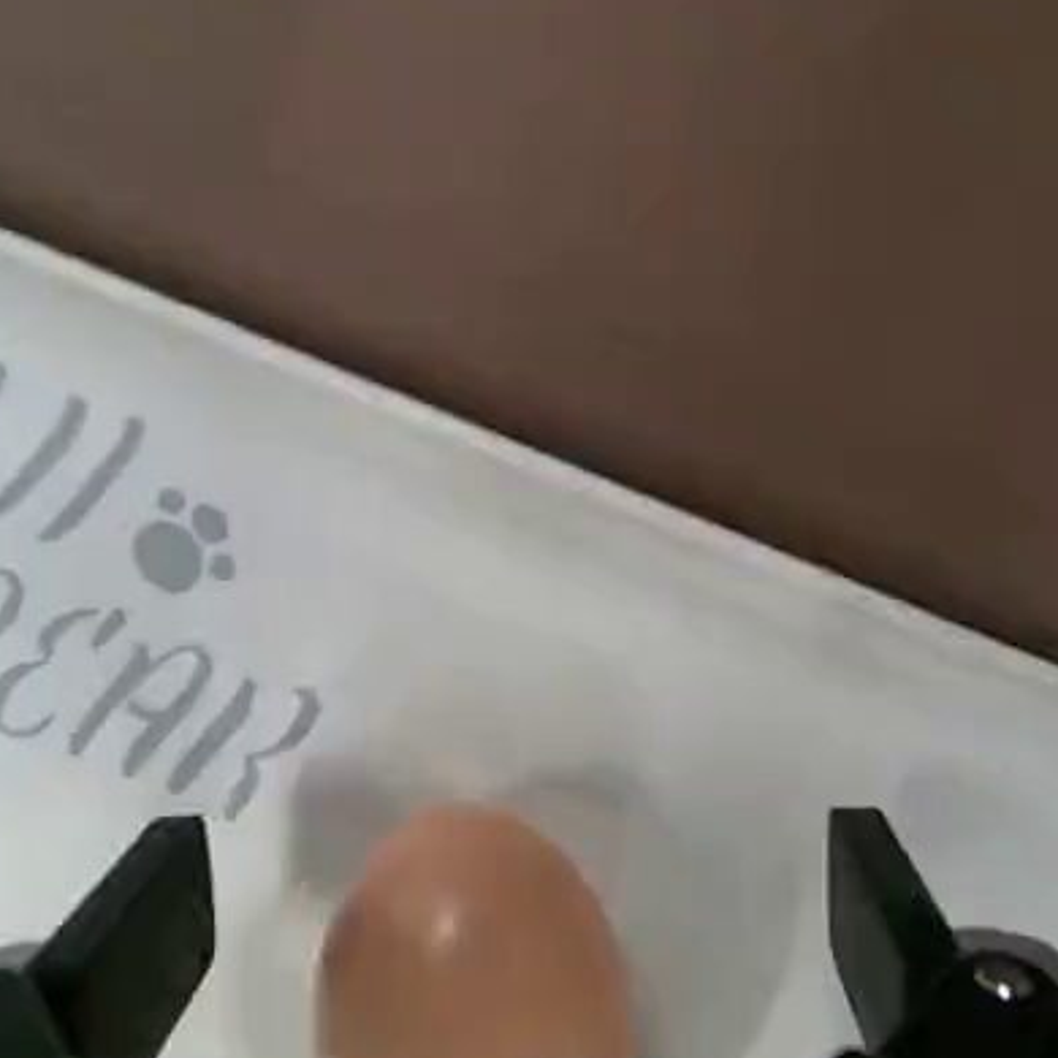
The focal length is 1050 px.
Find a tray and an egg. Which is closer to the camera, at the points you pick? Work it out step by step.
Tray: at (85, 562), depth ~ 16.2 cm
Egg: at (470, 975), depth ~ 13.5 cm
Depths: 13.5 < 16.2
Answer: egg
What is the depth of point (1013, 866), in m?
0.168
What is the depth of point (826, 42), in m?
0.171
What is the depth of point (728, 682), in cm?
16.6
